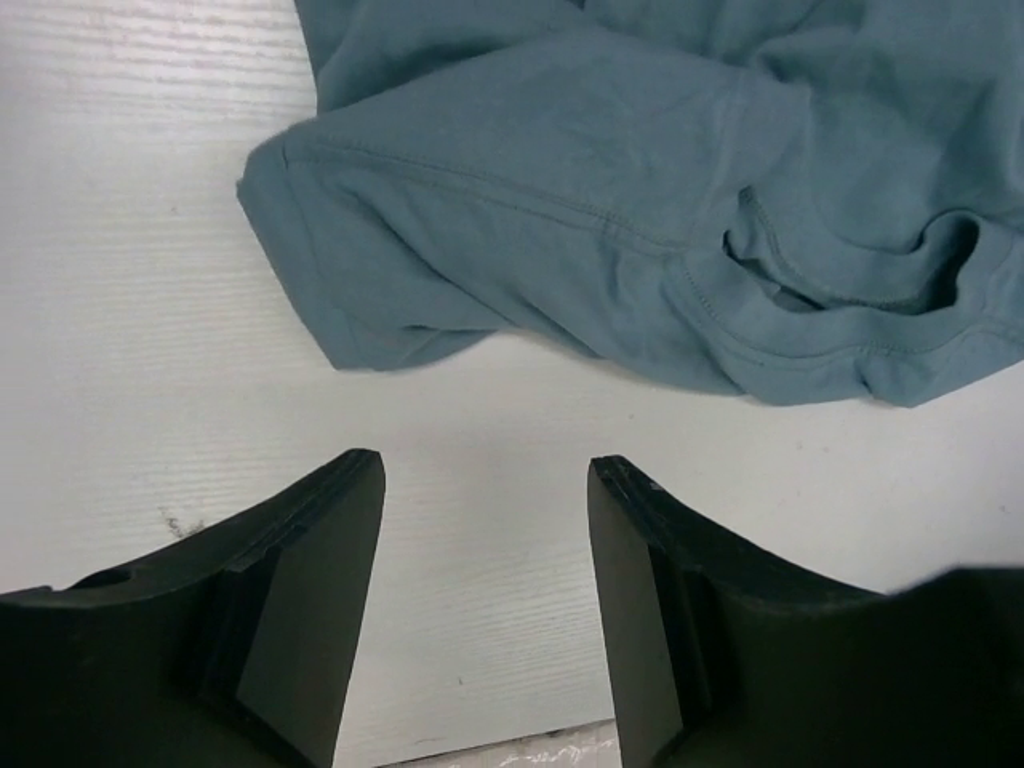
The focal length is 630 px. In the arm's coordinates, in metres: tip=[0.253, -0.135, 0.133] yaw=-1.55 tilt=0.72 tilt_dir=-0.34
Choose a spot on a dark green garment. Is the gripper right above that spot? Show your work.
Dark green garment: pixel (759, 199)
Where the gripper would land: (408, 372)
Offset right in the picture ~ 0.144 m
Offset up in the picture ~ 0.072 m
Picture right, in the arm's axes = (cos(yaw), sin(yaw)) = (cos(-1.55), sin(-1.55)) = (0.021, -1.000)
Picture up, in the arm's axes = (-sin(yaw), cos(yaw)) = (1.000, 0.021)
Move = offset right * picture right + offset up * picture up = 0.144 * (0.021, -1.000) + 0.072 * (1.000, 0.021) = (0.075, -0.142) m
New position = tip + move = (0.253, -0.135) + (0.075, -0.142) = (0.328, -0.277) m
Distance to move = sqrt(0.075**2 + (-0.142)**2) = 0.161 m
Lined up (within 0.02 m)? 0.161 >= 0.02, so no
